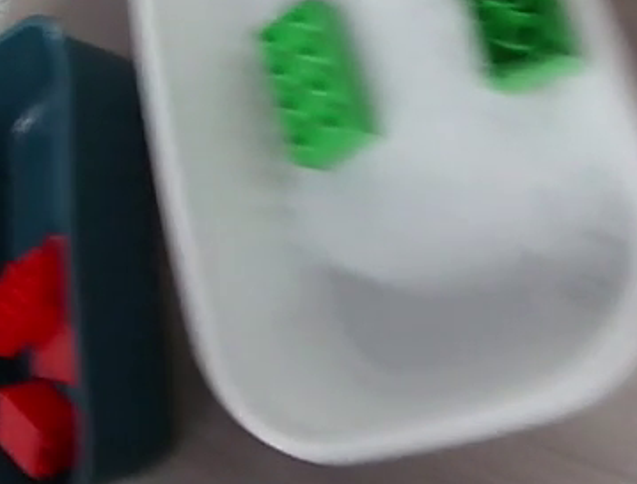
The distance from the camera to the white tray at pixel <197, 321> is 10.1 inches.
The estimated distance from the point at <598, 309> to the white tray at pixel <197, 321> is 5.3 inches.
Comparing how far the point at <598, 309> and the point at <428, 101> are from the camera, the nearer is the point at <598, 309>.
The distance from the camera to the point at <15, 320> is 14.2 inches.
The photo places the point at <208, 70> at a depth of 11.6 inches.
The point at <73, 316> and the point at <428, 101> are 6.7 inches apart.
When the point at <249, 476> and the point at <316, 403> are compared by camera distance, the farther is the point at <249, 476>.
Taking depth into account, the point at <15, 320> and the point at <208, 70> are 6.6 inches apart.
